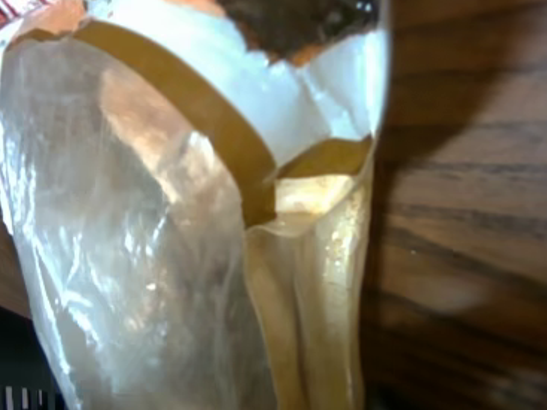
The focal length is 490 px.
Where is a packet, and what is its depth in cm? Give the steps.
Location: (178, 91)
Endpoints: (11, 231), (365, 231)
Span in pixels = 365 − 11 = 354 px
True span ≈ 6.2 cm
Distance = focal length × true span ÷ span in pixels = 490 × 6.2 ÷ 354 = 8.6 cm
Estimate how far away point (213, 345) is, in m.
0.080
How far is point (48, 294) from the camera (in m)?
0.083
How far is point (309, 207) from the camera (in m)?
0.083
